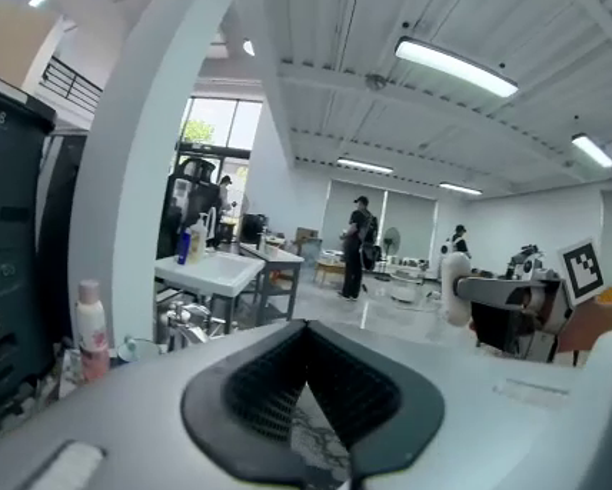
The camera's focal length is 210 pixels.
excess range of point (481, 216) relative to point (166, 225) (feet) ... 9.2
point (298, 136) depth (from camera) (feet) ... 12.4
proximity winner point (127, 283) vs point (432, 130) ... point (127, 283)
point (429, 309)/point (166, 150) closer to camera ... point (166, 150)
